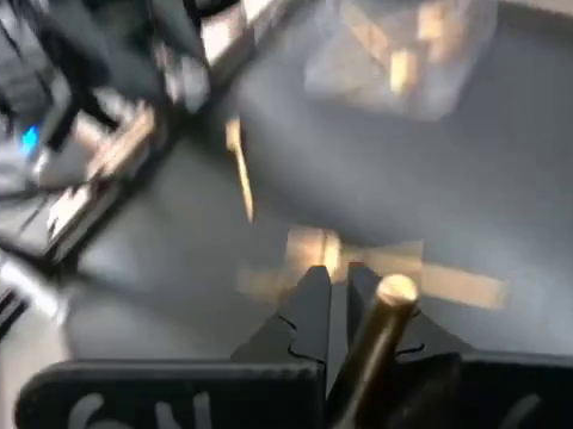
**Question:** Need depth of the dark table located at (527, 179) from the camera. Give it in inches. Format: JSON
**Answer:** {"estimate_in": 13.9}

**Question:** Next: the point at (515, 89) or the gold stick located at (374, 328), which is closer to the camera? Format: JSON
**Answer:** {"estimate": "gold stick located at (374, 328)"}

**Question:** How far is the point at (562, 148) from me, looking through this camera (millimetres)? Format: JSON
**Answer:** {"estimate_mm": 346}

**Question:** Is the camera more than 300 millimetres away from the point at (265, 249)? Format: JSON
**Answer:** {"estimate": true}

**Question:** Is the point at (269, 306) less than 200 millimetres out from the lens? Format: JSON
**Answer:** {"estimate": false}

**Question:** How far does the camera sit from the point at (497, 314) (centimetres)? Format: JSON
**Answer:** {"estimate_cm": 31.9}

